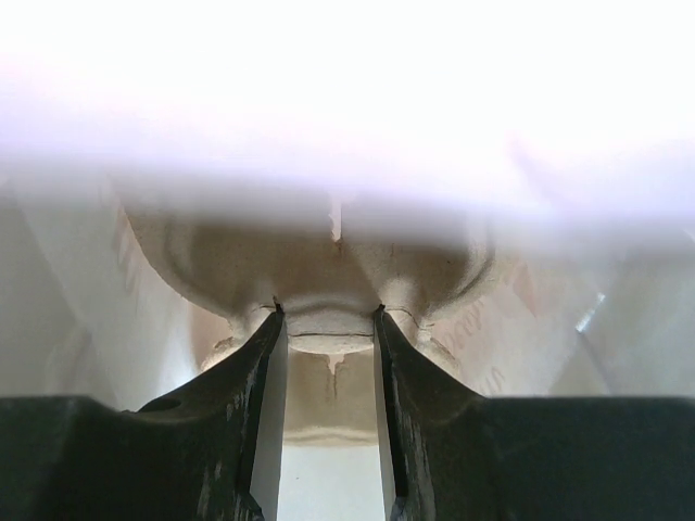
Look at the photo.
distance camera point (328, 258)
14.0 cm
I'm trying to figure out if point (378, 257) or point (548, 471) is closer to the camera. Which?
point (548, 471)
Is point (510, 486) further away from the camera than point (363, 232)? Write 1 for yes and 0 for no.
0
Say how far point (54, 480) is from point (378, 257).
11.5 cm
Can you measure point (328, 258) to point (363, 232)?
1.4 cm
